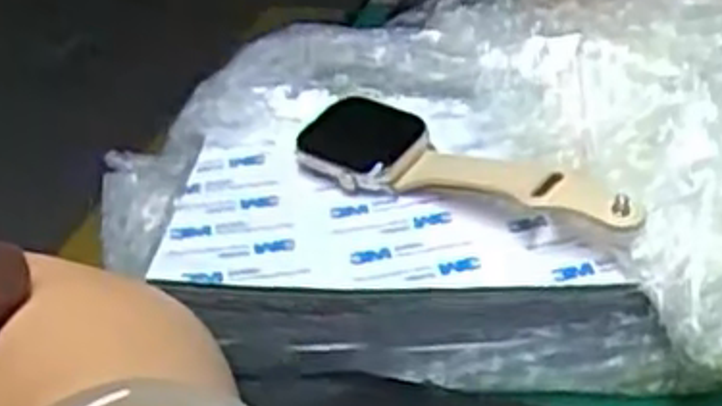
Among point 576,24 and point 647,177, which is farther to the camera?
point 576,24

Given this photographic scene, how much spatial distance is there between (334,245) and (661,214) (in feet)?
0.332

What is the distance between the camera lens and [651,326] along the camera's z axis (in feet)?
1.022

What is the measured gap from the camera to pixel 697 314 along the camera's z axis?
0.289 metres

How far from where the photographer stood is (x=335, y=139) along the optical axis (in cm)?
37.8

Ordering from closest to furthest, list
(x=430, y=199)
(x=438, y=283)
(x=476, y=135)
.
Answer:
(x=438, y=283) < (x=430, y=199) < (x=476, y=135)

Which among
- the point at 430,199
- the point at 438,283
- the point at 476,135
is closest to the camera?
the point at 438,283

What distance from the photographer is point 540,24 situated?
1.254 feet

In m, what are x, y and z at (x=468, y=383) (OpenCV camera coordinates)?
(0.033, 0.055, 0.330)

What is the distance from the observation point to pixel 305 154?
37.7 centimetres

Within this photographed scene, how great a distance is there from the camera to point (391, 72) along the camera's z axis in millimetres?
411

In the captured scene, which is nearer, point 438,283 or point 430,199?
point 438,283

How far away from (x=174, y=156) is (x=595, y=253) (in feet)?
0.547

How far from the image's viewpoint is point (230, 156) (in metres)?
0.393

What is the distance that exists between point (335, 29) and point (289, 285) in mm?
132

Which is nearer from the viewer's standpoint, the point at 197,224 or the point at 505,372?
the point at 505,372

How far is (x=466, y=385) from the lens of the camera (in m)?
0.331

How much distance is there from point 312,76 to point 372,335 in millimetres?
127

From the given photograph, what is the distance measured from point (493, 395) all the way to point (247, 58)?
17.6 centimetres

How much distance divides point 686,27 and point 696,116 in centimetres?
4.4

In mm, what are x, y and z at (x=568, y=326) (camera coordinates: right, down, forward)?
(61, 36, 318)

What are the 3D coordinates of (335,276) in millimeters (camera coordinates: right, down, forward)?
(-7, 22, 331)
